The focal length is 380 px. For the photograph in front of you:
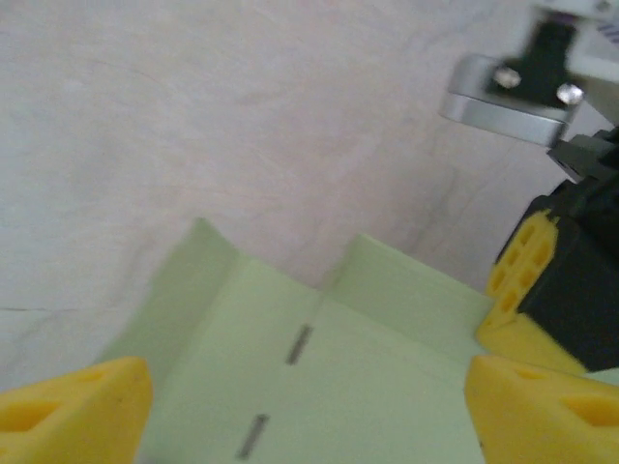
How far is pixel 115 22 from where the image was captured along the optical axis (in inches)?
11.27

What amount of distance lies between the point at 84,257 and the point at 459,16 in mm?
403

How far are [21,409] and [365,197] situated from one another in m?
0.211

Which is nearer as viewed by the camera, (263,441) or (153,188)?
(263,441)

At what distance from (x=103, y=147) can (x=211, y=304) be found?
12.3cm

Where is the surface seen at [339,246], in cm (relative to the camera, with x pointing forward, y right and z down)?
(23.0, 2.2, 0.8)

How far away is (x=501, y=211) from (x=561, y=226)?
0.137 meters

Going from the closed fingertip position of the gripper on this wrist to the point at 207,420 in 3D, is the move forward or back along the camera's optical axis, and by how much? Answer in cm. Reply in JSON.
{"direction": "forward", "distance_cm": 7.5}

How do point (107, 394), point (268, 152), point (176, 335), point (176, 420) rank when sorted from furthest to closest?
1. point (268, 152)
2. point (176, 335)
3. point (176, 420)
4. point (107, 394)

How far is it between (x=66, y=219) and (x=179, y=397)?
0.116 meters

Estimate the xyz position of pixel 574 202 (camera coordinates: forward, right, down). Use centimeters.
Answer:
(13.5, 9.7, -1.1)

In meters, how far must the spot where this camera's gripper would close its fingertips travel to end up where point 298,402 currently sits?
0.098

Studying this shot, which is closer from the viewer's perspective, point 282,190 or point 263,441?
point 263,441

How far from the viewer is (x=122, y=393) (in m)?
0.081

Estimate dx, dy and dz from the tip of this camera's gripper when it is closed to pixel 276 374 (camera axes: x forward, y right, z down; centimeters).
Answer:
(9.0, -1.4, 3.3)

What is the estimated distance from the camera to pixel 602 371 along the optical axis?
14.0cm

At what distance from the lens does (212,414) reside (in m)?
0.169

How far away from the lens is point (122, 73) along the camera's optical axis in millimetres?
263

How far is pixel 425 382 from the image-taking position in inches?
7.52

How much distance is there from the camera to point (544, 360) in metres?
0.143

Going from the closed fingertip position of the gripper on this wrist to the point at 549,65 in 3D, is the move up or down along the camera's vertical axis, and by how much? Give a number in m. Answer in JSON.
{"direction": "up", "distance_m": 0.087}

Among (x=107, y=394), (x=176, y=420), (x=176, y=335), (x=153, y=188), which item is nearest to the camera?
(x=107, y=394)

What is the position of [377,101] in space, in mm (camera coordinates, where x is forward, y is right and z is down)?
(297, 58, -103)

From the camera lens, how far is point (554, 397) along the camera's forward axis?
0.068 metres

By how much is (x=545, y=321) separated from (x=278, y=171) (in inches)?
6.66

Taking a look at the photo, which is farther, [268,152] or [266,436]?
[268,152]

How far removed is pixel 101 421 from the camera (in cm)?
7.3
